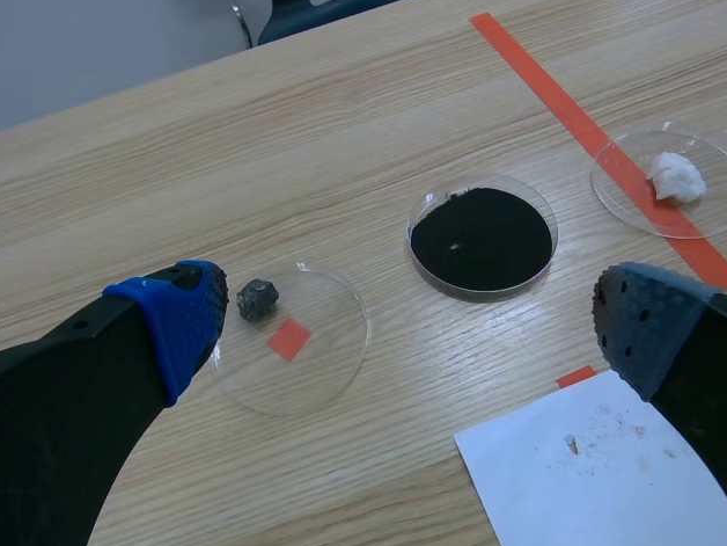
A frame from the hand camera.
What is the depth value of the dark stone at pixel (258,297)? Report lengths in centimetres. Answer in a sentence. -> The camera sees the dark stone at pixel (258,297) at a depth of 25.9 cm.
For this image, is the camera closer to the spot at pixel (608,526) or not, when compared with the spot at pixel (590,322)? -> Yes
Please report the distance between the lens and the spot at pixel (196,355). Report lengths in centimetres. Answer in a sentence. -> The camera is separated from the spot at pixel (196,355) by 10.2 cm.
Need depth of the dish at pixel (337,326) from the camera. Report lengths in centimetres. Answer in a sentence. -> The dish at pixel (337,326) appears at a camera distance of 26.2 cm.
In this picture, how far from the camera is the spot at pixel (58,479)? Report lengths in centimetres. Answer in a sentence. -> The depth at the spot at pixel (58,479) is 6.6 cm.
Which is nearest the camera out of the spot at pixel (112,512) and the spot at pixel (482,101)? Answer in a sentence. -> When the spot at pixel (112,512) and the spot at pixel (482,101) are compared by distance to the camera, the closer is the spot at pixel (112,512).
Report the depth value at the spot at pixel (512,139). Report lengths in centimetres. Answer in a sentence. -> The camera sees the spot at pixel (512,139) at a depth of 32.1 cm.
